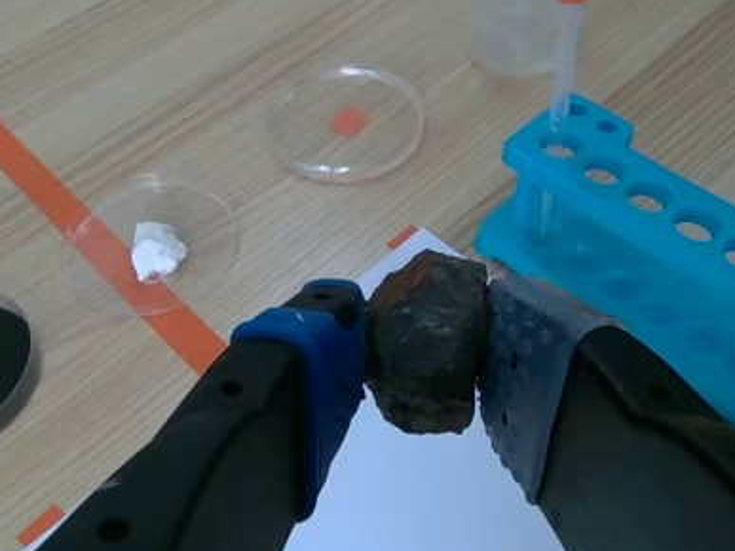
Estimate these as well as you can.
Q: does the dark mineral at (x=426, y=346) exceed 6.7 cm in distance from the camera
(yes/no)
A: Yes
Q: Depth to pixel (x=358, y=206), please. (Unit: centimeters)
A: 40.9 cm
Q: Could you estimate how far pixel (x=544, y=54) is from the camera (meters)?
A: 0.453 m
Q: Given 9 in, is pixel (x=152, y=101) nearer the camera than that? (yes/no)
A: No
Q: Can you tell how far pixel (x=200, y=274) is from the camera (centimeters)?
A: 38.5 cm
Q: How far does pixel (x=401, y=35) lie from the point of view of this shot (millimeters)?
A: 500 mm
